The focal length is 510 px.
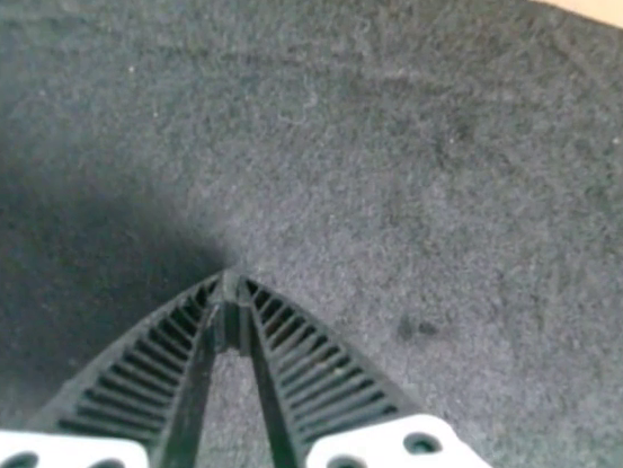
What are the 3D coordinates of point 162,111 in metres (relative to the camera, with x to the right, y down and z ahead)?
(-0.036, -0.030, 0.123)

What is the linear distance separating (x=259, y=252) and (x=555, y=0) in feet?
0.358

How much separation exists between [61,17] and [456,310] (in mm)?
125

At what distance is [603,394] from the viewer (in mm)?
152

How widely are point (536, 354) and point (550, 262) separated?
2.6cm

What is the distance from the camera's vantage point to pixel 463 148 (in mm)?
146

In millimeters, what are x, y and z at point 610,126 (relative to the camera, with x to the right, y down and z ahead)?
(87, -31, 155)

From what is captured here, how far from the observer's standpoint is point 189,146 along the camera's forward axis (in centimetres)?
12.4

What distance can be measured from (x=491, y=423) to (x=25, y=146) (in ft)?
0.455

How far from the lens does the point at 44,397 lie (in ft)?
0.384

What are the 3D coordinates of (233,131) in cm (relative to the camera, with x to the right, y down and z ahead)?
(-2.0, -2.6, 12.7)

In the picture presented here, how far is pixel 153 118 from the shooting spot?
0.122 m

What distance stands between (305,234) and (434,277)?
3.8 centimetres

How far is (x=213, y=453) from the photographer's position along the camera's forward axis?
0.431ft

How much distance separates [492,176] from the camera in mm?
147

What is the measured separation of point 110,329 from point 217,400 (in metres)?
0.033

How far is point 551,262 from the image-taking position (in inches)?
5.86

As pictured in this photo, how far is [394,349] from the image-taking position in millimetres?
140
